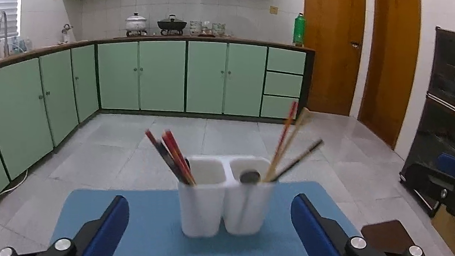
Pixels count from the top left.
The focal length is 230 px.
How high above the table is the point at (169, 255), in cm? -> 0.0
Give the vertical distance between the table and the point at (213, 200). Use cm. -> 9.5
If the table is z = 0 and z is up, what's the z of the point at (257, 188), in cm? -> 11.4
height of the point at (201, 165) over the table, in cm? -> 11.2
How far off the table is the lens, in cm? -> 31.7
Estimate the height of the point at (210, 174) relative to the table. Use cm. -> 9.9
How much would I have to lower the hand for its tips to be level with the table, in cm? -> 22.9
